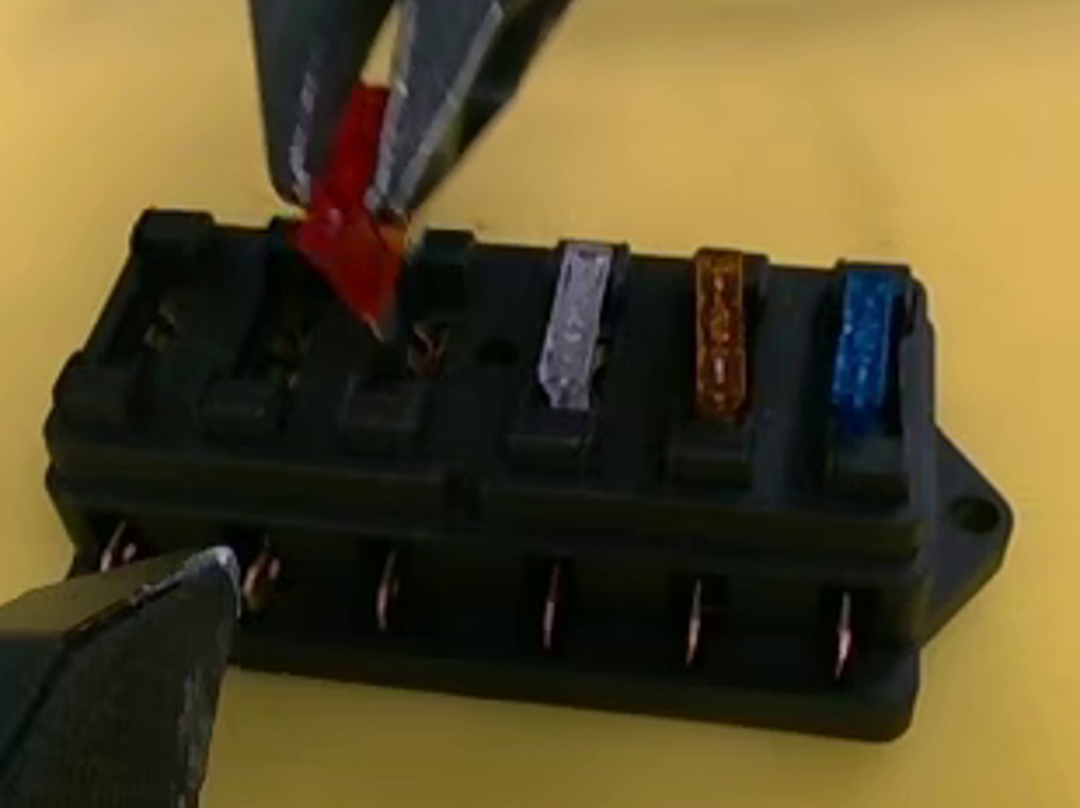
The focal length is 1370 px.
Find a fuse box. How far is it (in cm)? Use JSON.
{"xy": [649, 485], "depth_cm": 13.8}
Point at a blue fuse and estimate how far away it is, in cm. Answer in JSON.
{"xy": [865, 287], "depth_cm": 14.8}
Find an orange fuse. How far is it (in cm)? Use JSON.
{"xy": [719, 269], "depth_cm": 14.8}
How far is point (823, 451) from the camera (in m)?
0.14
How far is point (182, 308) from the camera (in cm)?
15.5
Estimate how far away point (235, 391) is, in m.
0.14
